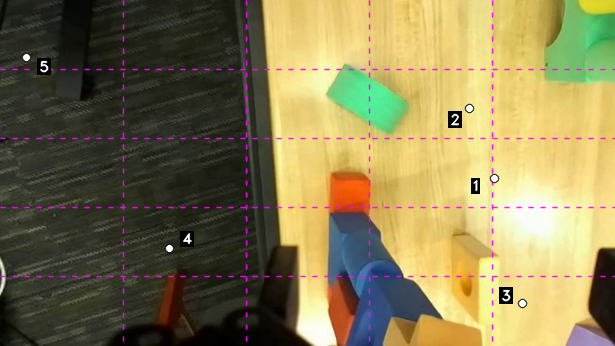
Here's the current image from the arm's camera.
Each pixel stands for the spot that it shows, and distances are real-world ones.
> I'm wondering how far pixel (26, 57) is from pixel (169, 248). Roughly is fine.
The distance is about 60 cm.
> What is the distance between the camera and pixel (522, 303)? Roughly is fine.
About 63 cm.
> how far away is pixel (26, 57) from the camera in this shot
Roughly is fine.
Close to 142 cm.
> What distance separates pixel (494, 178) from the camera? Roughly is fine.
Its depth is about 60 cm.
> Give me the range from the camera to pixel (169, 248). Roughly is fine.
Close to 155 cm.
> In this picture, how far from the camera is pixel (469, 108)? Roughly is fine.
It's roughly 58 cm from the lens.
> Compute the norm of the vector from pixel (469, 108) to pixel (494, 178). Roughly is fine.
approx 9 cm
